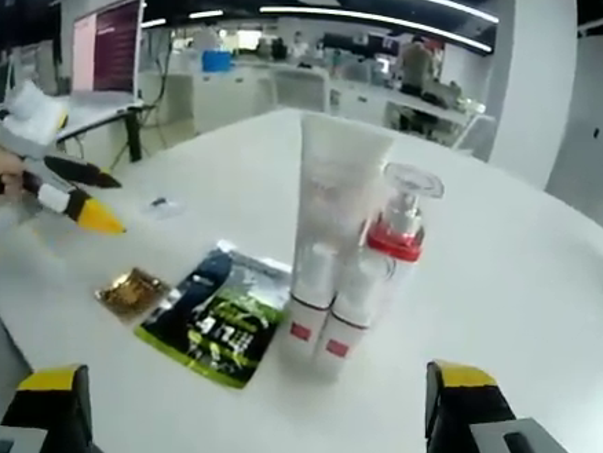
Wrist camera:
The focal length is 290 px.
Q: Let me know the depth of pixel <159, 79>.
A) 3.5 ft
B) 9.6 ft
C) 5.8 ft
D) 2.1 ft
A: B
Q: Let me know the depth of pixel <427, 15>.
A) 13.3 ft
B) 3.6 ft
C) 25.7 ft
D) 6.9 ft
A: A
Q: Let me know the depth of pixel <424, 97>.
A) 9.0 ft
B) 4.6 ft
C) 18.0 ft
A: A
